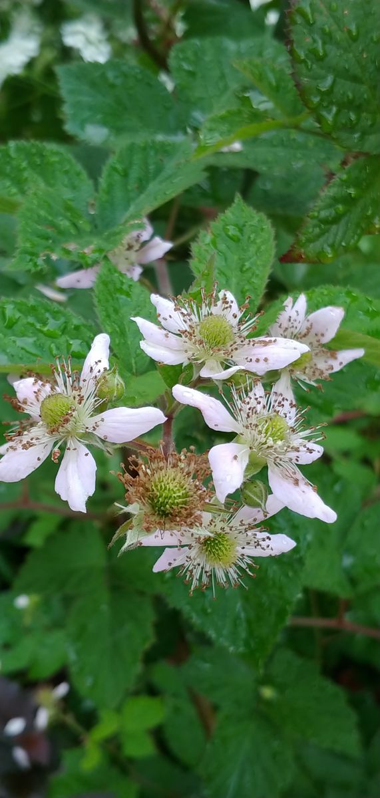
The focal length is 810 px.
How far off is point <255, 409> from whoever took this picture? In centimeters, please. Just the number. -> 14.7
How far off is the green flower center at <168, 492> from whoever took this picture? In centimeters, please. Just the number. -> 13.0
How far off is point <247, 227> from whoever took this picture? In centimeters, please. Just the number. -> 15.2
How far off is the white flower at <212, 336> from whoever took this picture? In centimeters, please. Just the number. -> 14.5
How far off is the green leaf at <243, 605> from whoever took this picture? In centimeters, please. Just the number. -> 15.1
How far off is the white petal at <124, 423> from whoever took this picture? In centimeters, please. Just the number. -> 13.2
